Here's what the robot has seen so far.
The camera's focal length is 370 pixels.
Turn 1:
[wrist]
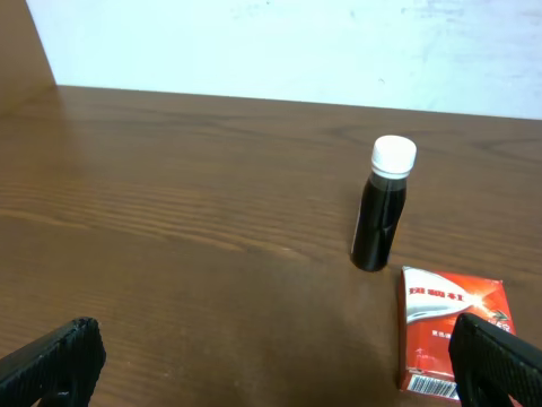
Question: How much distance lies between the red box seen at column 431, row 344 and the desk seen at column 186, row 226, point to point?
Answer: ~238 millimetres

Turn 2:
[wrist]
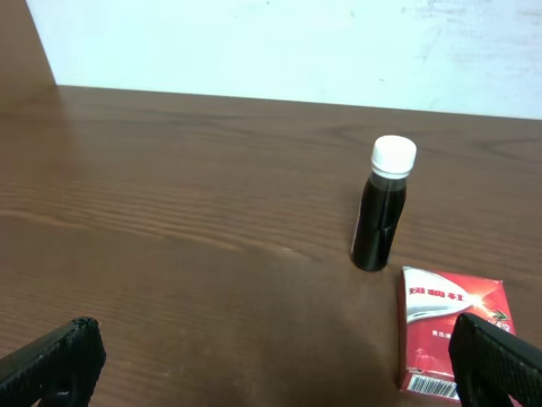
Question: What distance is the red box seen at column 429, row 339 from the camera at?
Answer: ~231 millimetres

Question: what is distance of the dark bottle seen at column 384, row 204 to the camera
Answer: ~272 millimetres

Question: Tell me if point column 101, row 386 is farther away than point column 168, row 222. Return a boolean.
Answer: False

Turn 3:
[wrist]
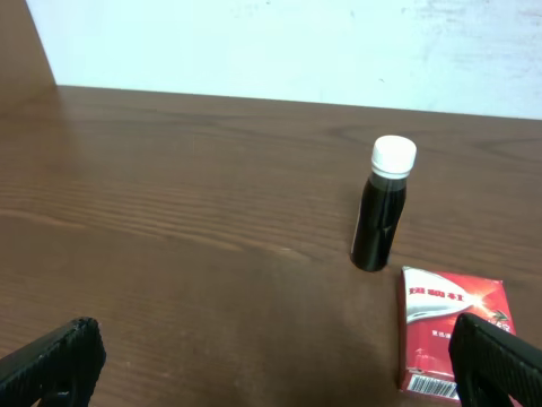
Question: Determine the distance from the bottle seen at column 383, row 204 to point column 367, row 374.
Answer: ~119 millimetres

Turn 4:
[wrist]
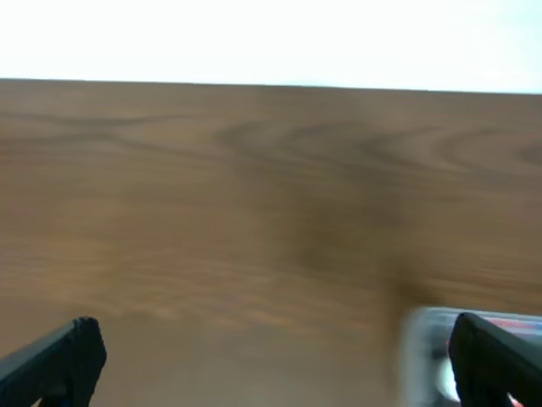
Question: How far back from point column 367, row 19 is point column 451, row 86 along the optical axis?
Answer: ~72 millimetres

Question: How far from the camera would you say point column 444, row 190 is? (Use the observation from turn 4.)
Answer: ~455 millimetres

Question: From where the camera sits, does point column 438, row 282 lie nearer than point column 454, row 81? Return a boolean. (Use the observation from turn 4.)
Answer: True

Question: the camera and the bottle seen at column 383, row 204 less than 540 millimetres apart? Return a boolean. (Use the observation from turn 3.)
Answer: True

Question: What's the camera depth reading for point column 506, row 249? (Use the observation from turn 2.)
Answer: ~336 millimetres

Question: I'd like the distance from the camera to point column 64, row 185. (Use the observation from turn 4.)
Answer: ~508 millimetres

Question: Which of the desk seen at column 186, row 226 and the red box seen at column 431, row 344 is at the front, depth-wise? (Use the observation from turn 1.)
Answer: The red box

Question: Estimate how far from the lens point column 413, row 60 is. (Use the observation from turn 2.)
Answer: ~526 millimetres

